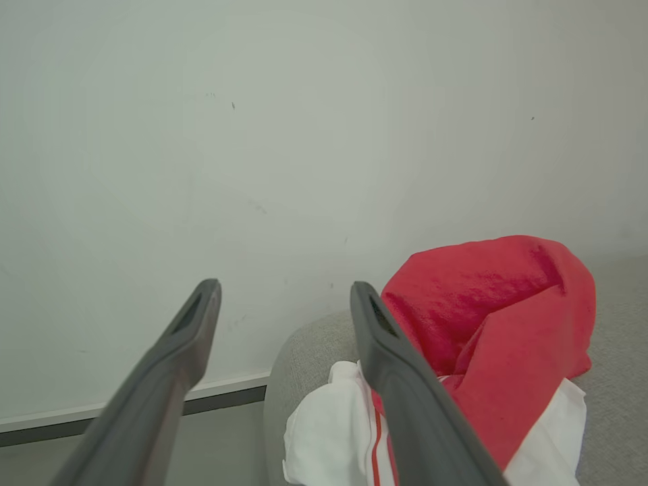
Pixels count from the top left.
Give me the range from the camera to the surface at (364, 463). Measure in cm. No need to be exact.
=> 19
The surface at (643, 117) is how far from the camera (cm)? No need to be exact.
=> 71
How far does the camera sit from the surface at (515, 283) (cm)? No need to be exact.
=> 23
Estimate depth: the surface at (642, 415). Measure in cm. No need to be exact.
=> 22
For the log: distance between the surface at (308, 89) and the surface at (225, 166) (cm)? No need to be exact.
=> 17
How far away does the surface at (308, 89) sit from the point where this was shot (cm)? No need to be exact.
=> 53
